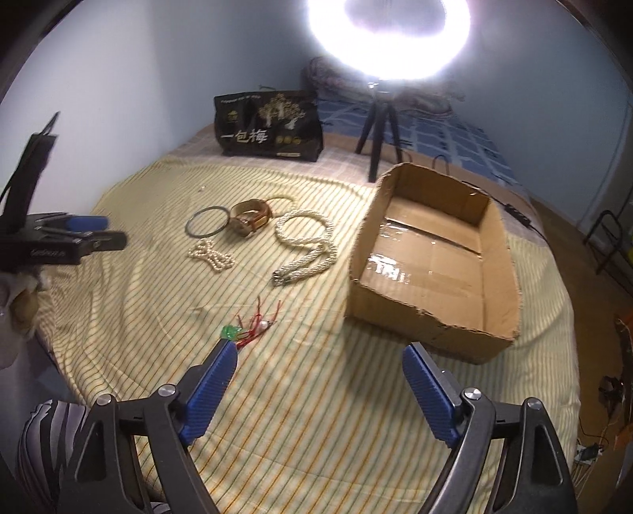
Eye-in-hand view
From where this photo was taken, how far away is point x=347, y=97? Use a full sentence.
In this image, the depth of point x=347, y=97 is roughly 93.6 centimeters.
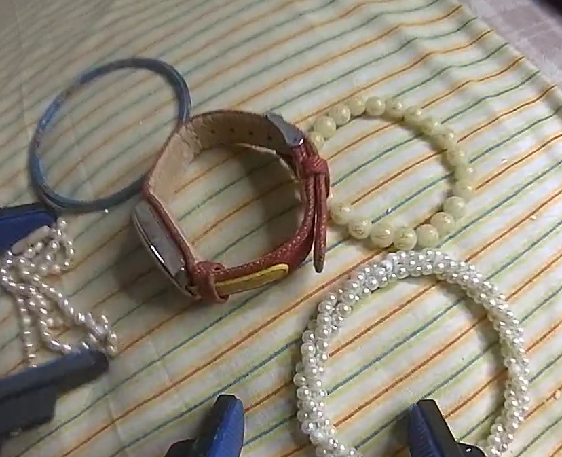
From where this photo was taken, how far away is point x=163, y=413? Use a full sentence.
In this image, the depth of point x=163, y=413 is roughly 11.4 centimeters.
